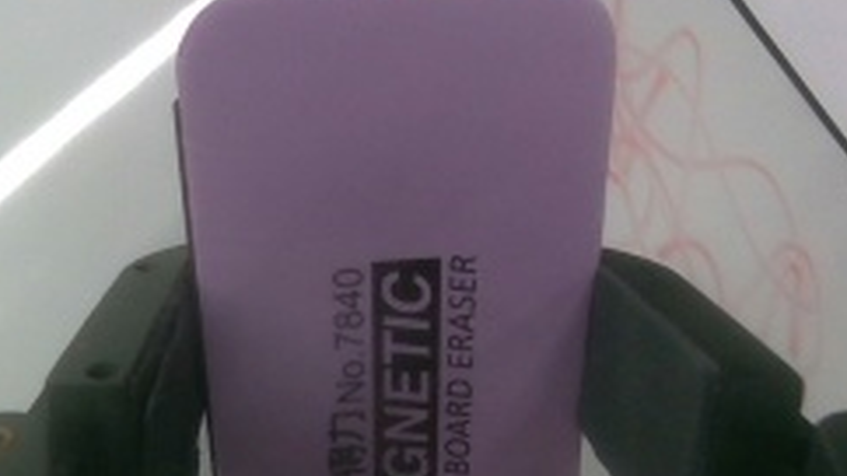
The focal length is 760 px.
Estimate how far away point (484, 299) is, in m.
0.087
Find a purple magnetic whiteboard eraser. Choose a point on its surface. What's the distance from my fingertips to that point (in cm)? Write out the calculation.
Where the fingertips would meet: pixel (383, 306), depth: about 11.4 cm
Purple magnetic whiteboard eraser: pixel (397, 106), depth: about 8.3 cm
Ahead = object depth - fingertip depth = 8.3 - 11.4 = -3.1 cm
Right of the fingertips: about -0.1 cm
Down from the fingertips: about -2.4 cm
Total distance = sqrt(ahead^2 + right^2 + down^2) = sqrt((-3.1)^2 + (-0.1)^2 + (-2.4)^2) = 3.9 cm
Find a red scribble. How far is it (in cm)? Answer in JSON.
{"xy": [698, 197], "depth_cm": 20.8}
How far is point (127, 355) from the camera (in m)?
0.073
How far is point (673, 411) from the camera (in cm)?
7.3
